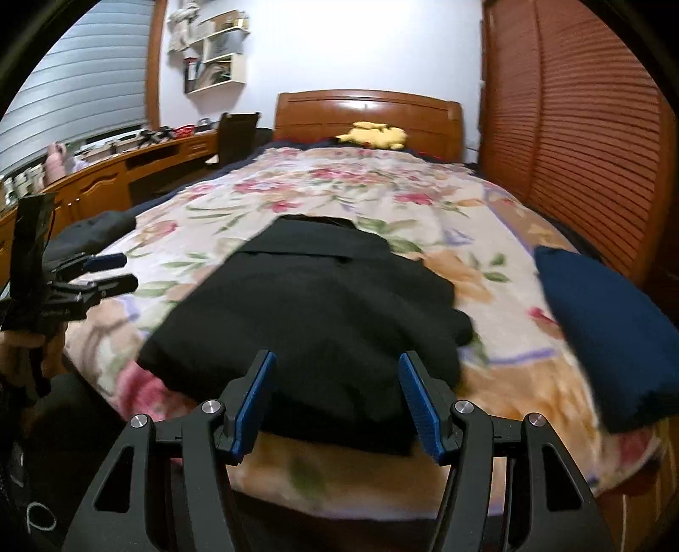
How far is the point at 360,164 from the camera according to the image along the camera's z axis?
1068 millimetres

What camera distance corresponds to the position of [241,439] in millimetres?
62

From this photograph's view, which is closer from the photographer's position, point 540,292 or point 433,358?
point 433,358

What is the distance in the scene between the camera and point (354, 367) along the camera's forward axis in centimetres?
12.6

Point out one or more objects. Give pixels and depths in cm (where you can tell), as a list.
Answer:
- wooden desk [106, 174]
- black garment [314, 305]
- folded navy-blue cloth [611, 331]
- dark chair [237, 136]: 135.3 cm

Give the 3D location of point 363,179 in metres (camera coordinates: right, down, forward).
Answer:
(0.071, -0.315, 0.720)

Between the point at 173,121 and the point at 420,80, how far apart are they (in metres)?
1.983

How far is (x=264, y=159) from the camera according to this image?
1276mm

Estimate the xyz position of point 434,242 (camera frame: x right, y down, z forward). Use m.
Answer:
(0.133, -0.063, 0.346)

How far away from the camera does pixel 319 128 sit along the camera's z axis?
1.665m

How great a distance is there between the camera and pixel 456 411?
0.070 m

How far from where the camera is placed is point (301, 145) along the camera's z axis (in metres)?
1.558

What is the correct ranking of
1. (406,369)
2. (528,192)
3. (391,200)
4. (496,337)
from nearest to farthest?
1. (406,369)
2. (496,337)
3. (391,200)
4. (528,192)

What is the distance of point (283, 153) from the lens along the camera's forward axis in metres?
1.432

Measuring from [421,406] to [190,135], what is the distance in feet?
7.184

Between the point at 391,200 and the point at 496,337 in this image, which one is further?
the point at 391,200

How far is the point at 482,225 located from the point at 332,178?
47.2 centimetres

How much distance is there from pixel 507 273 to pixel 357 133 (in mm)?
1565
